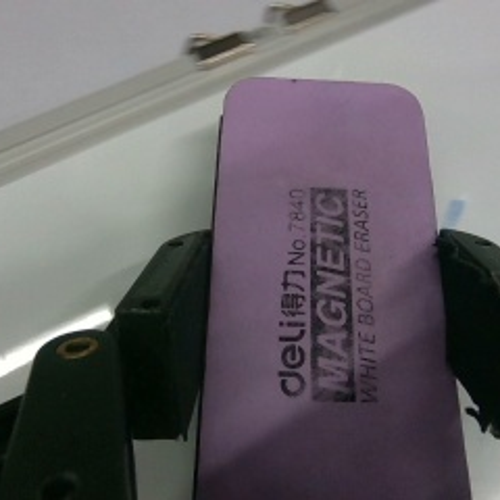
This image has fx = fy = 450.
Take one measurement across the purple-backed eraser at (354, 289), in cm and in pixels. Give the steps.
Physical size ≈ 4.4 cm
Opposite edges: (211, 289), (440, 289)
Apparent size = 440 - 211 = 229 px
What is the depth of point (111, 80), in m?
0.16
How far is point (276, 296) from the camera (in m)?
0.09
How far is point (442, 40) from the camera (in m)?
0.16
